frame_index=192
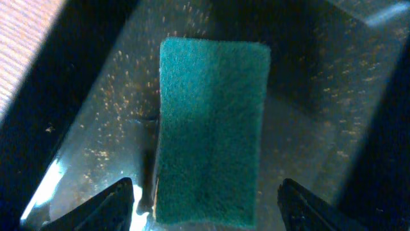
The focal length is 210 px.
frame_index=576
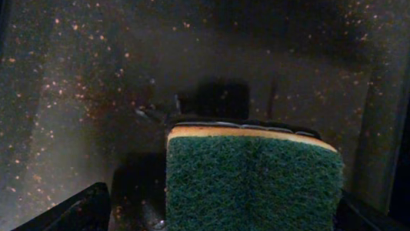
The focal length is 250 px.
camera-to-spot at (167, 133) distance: 10.5 centimetres
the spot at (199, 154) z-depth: 7.1 centimetres
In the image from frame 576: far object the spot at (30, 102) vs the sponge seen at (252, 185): the spot at (30, 102)
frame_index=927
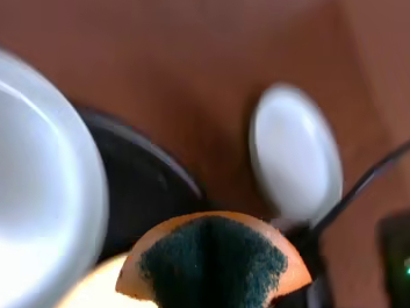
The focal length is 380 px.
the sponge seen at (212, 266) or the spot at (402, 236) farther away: the spot at (402, 236)
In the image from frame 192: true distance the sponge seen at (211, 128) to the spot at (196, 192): 3.1 centimetres
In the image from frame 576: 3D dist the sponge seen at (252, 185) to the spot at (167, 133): 4.5 centimetres
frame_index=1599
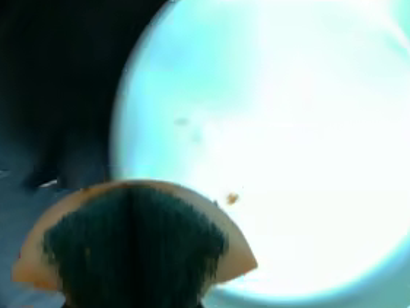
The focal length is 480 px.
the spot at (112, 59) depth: 22.0 centimetres
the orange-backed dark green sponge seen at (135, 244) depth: 6.9 centimetres
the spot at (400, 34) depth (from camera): 26.2 centimetres
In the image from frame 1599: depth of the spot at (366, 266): 26.4 centimetres
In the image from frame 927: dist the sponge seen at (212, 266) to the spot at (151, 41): 37.5 centimetres
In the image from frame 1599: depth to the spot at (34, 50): 20.8 centimetres
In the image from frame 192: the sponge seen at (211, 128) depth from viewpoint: 10.0 centimetres
